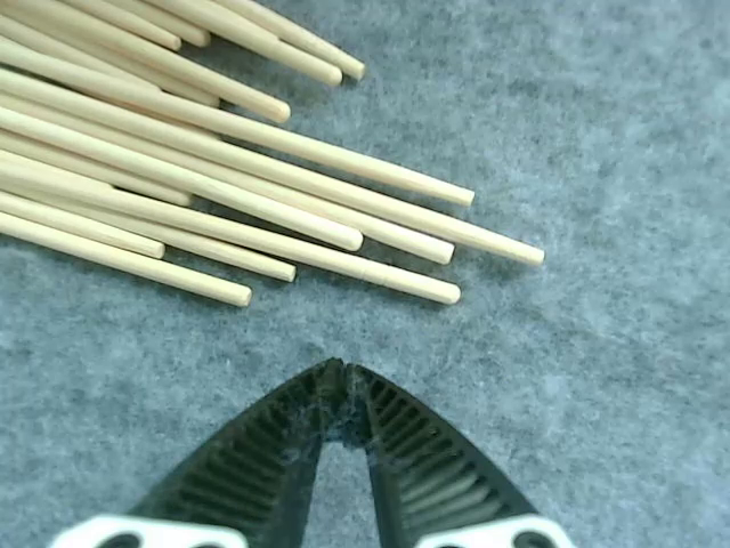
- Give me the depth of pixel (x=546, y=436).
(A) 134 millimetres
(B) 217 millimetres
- (A)
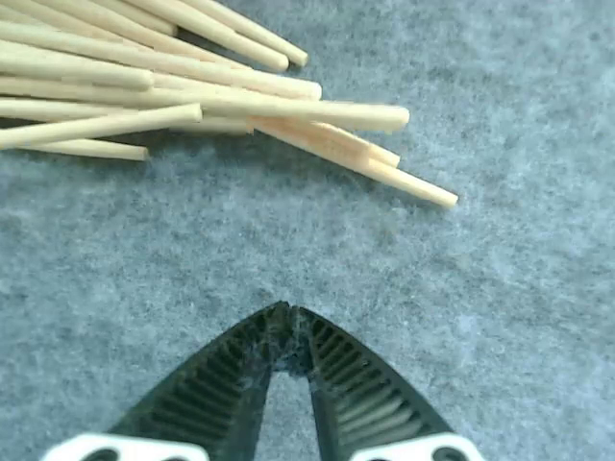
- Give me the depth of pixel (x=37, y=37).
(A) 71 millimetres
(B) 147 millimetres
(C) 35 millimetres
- (B)
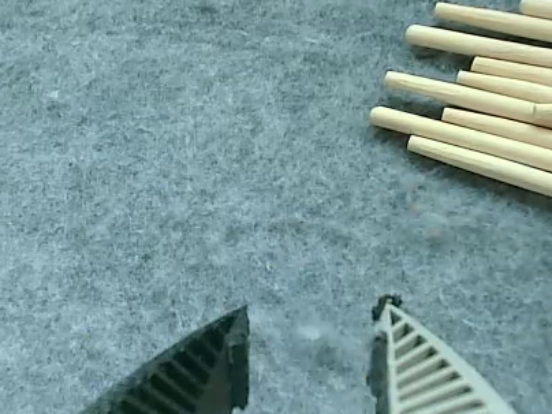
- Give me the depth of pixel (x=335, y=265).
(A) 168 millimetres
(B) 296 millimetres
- (A)
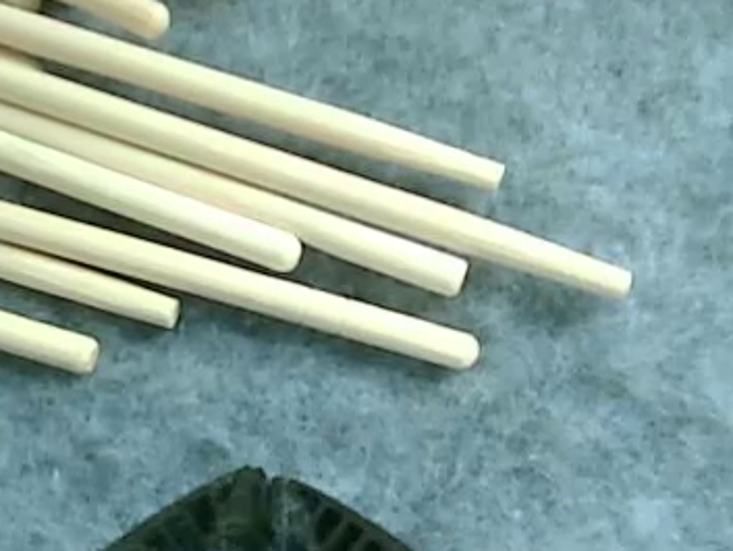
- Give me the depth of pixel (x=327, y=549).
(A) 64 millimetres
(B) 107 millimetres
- (B)
